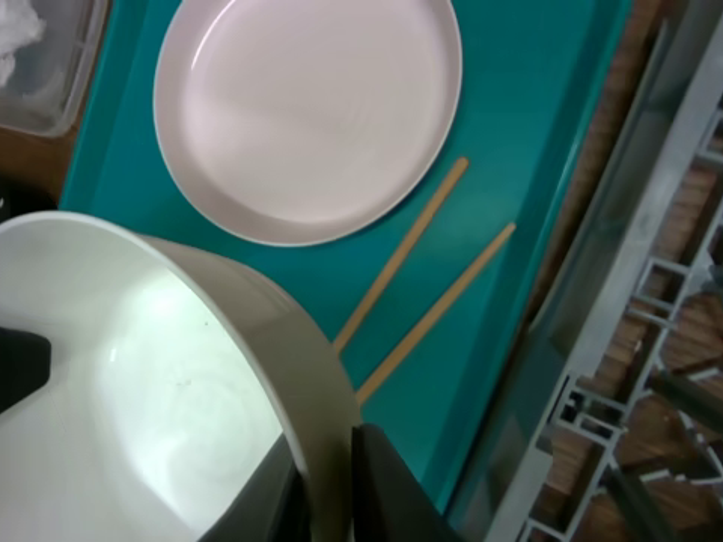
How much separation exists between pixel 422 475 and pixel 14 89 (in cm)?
37.6

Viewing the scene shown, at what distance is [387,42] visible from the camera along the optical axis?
0.277 meters

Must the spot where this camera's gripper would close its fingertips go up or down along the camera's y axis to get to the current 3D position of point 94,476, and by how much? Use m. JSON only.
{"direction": "down", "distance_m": 0.026}

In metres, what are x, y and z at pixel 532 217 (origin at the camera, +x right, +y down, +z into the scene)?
(0.088, -0.028, 0.257)

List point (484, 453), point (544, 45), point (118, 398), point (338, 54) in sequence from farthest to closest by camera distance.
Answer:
point (338, 54) > point (544, 45) > point (484, 453) > point (118, 398)

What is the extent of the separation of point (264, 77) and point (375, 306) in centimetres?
15.5

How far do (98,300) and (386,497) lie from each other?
0.105 metres

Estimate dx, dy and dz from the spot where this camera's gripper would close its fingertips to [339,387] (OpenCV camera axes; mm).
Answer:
(1, -10, 7)

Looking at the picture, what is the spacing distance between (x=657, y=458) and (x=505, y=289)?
0.110 meters

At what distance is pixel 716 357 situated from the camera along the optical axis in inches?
9.52

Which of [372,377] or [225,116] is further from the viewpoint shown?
[225,116]

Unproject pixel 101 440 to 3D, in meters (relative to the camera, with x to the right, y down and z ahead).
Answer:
(-0.078, 0.051, 0.142)

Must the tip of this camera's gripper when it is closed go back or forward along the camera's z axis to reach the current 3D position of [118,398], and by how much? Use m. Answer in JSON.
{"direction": "forward", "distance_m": 0.049}

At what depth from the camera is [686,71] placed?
0.173 metres

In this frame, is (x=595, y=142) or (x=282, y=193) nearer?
(x=595, y=142)

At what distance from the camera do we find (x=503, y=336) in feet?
0.832

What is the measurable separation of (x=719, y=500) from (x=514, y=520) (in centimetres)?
12.9

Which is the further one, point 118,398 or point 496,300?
point 496,300

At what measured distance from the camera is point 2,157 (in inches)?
13.99

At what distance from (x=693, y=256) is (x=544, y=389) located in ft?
0.365

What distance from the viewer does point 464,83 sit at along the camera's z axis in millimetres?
270

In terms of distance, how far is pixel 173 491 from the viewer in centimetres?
14.0

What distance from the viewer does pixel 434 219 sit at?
0.895 feet

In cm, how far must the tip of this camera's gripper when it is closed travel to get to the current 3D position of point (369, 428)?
1.2

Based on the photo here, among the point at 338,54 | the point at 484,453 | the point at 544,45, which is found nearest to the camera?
the point at 484,453

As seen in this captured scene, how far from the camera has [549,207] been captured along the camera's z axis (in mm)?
250

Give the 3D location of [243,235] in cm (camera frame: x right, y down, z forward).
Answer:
(-6.8, -2.0, 27.9)
